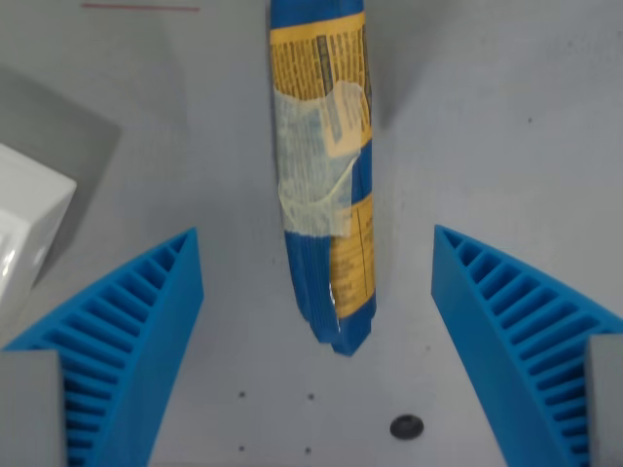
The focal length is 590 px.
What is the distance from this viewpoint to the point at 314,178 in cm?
22.5

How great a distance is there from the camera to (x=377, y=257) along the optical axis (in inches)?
10.66

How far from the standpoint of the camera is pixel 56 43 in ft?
0.762

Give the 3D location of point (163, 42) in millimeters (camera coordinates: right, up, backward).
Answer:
(-59, 77, -232)

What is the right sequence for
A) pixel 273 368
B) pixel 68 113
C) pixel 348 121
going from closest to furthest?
pixel 348 121 → pixel 68 113 → pixel 273 368

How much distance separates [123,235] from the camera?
0.266m

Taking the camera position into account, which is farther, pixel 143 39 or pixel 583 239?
pixel 583 239

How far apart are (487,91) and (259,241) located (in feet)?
0.381

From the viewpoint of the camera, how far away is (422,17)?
229 millimetres

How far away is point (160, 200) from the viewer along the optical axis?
0.259m

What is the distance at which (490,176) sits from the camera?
0.836 ft

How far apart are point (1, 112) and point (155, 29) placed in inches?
2.90

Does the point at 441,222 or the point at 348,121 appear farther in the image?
the point at 441,222

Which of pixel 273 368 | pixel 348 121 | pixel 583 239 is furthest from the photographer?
pixel 273 368

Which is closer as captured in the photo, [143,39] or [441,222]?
[143,39]

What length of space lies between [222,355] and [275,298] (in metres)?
0.043

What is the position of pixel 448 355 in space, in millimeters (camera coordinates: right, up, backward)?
(66, -58, -293)

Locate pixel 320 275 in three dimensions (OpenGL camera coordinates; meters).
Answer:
(0.003, -0.015, -0.238)

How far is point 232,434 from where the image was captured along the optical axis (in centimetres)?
31.4

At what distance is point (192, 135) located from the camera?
0.247 metres

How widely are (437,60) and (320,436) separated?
0.650 ft

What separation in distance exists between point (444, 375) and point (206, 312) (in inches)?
4.84

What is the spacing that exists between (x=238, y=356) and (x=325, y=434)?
66 millimetres
